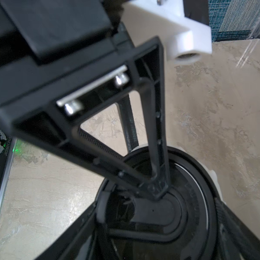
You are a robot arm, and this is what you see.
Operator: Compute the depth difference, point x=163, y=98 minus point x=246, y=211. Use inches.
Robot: -5.9
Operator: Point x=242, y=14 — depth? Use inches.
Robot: 16.5
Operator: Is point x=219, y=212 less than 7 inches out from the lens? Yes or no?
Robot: Yes
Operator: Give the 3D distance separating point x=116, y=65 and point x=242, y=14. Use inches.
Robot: 24.3
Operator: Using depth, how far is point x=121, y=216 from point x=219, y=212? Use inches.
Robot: 2.4
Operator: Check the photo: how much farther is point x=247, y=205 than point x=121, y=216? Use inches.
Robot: 5.3
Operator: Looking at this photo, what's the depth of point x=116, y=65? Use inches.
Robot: 2.4
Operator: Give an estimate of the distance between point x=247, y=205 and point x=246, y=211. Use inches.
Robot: 0.4
